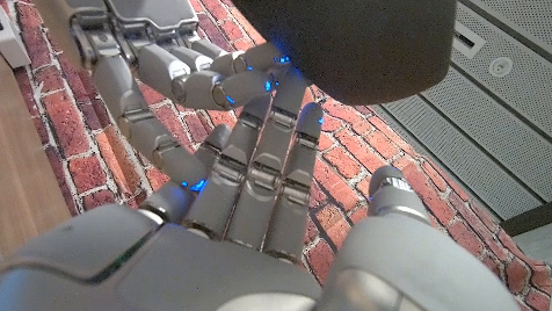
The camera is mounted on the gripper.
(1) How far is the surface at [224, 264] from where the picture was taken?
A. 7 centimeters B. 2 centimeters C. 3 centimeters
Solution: A
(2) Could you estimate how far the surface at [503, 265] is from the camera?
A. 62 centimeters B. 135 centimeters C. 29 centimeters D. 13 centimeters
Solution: A
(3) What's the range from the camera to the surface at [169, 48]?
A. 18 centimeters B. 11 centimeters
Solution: A
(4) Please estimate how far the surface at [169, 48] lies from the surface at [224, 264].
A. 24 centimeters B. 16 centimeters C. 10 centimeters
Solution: B
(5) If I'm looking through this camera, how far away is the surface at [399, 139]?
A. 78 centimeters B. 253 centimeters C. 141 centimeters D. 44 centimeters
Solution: A
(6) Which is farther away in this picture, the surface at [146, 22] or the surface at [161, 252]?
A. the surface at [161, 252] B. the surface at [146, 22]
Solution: B
